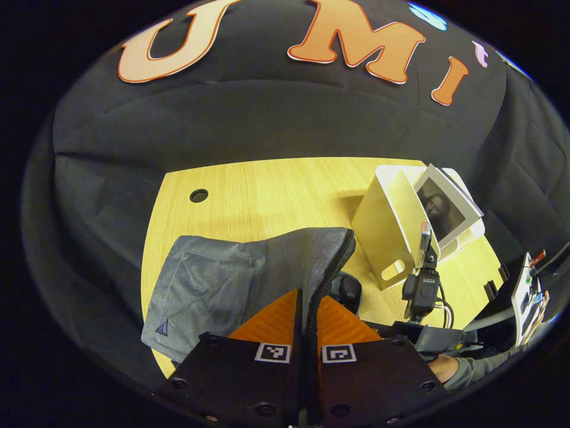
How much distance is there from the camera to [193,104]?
14.78 inches

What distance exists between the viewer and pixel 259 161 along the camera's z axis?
2.066 ft

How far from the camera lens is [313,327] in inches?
3.40

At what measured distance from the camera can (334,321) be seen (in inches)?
3.57

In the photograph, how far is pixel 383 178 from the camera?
380mm

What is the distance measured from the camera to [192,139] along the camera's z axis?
480 mm

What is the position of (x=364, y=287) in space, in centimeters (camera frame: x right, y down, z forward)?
(17.7, 19.0, 37.5)

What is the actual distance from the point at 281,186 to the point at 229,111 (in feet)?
0.967

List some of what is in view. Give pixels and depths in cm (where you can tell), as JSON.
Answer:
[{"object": "grey sleeve", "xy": [474, 369]}, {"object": "grey schoolbag", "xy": [232, 273], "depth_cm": 35.0}, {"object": "cream bookshelf", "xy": [387, 231], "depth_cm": 33.5}, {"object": "wooden table", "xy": [275, 190], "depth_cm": 54.9}]

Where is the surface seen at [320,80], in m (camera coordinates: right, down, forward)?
(0.083, -0.400, 0.376)

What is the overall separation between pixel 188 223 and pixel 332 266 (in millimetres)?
435

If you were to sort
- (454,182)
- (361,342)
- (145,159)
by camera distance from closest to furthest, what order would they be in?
(361,342) < (454,182) < (145,159)

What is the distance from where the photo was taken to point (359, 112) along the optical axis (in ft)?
1.605

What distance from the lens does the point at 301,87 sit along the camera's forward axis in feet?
1.289

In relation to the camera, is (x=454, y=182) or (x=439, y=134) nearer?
(x=454, y=182)

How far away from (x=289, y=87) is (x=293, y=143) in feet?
0.727

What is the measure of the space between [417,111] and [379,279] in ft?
2.126

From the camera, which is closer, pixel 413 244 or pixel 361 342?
pixel 361 342
